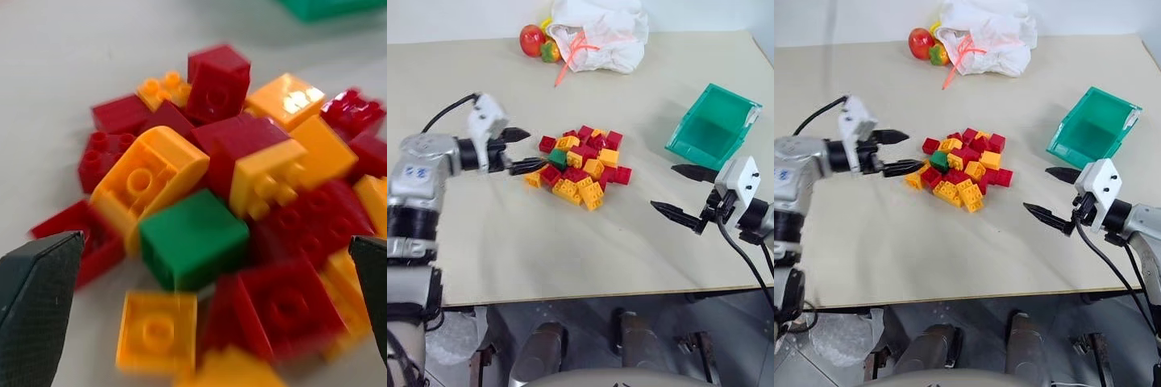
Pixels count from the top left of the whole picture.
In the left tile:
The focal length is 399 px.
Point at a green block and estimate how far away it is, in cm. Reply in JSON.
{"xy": [192, 237], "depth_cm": 16.1}
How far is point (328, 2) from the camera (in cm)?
30.3
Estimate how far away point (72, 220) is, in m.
0.18
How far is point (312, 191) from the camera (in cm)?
17.2
